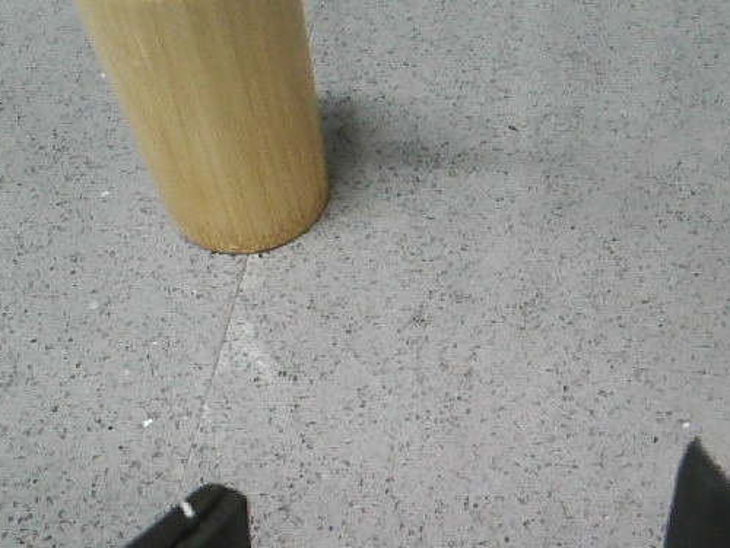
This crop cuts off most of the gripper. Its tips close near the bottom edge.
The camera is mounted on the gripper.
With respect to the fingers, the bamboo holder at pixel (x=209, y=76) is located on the left.
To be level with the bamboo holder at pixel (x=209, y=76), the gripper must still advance 178 millimetres.
